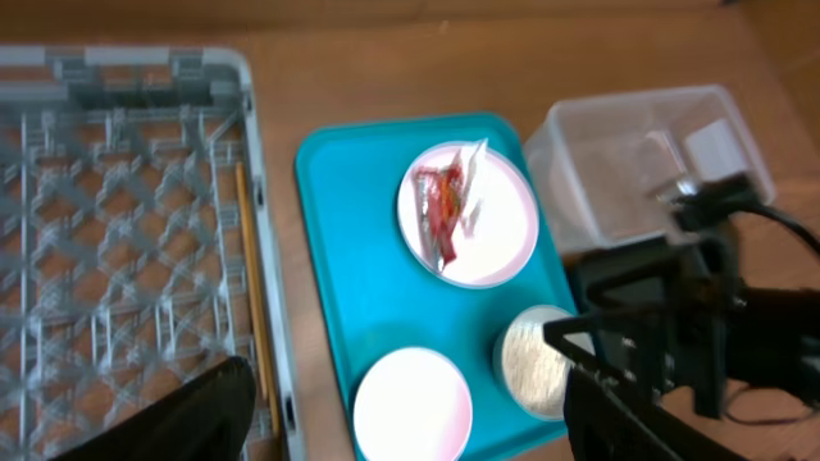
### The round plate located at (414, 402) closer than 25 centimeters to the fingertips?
no

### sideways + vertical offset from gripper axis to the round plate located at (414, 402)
right: 0.3 centimeters, down: 27.6 centimeters

